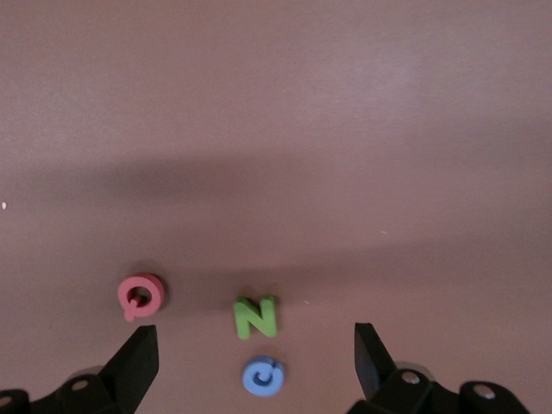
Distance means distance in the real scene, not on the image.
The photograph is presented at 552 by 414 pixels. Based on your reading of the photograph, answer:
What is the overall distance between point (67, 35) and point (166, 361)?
247mm

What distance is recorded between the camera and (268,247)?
24.6 centimetres

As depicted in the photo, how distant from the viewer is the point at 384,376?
0.111 m

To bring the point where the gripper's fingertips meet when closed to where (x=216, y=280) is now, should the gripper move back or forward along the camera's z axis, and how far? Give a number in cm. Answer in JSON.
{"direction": "forward", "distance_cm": 8.8}

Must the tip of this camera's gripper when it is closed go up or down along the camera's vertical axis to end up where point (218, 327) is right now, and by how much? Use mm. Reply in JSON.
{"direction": "down", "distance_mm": 34}

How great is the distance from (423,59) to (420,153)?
62 mm

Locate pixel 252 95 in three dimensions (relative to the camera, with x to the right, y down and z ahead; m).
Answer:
(-0.017, -0.076, 0.223)

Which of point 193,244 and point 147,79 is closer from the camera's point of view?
point 147,79

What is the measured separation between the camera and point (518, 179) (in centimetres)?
23.4

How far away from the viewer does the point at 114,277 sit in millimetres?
252

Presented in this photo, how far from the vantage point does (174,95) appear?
0.223 metres

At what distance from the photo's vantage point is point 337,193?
0.778ft

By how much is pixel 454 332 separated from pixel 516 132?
156mm

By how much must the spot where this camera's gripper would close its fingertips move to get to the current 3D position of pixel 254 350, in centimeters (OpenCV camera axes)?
(-0.8, 5.4, 10.2)

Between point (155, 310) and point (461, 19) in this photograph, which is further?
point (155, 310)

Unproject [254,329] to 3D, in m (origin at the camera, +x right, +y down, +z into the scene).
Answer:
(-0.018, 0.095, 0.262)

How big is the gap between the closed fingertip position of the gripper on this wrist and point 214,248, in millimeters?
95

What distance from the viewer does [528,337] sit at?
261 mm

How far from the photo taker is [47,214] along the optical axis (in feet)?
0.792

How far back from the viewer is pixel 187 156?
232 millimetres

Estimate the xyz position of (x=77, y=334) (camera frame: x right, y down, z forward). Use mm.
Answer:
(-160, 100, 263)

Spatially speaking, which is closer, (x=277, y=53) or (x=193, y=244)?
(x=277, y=53)

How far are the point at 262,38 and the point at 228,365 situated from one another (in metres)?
0.245

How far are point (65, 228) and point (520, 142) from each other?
13.01 inches

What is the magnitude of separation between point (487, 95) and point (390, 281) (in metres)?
0.146
